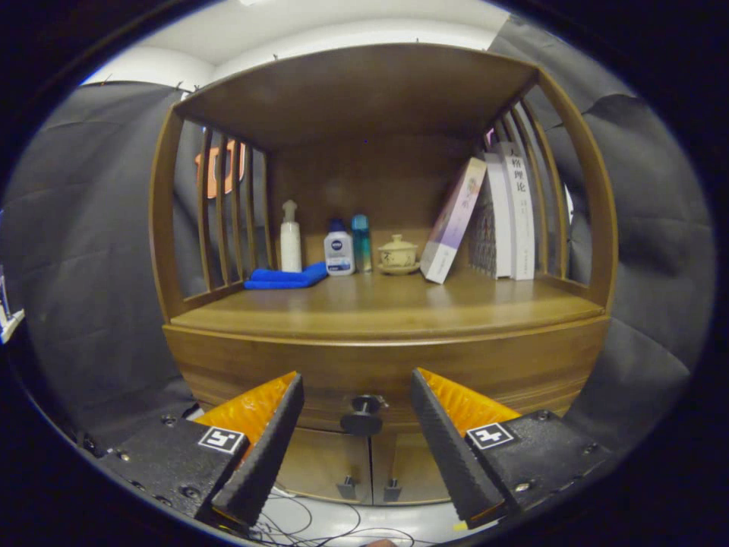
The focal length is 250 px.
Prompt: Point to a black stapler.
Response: I don't see the black stapler anywhere in the frame.

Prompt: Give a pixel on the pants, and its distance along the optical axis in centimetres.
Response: No pants in view, so I can't say.

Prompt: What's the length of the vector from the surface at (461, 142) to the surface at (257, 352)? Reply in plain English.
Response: distance from the surface at (461, 142) to the surface at (257, 352) is roughly 61.9 centimetres

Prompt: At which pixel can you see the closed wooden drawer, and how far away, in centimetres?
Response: (381, 372), 20.1 centimetres

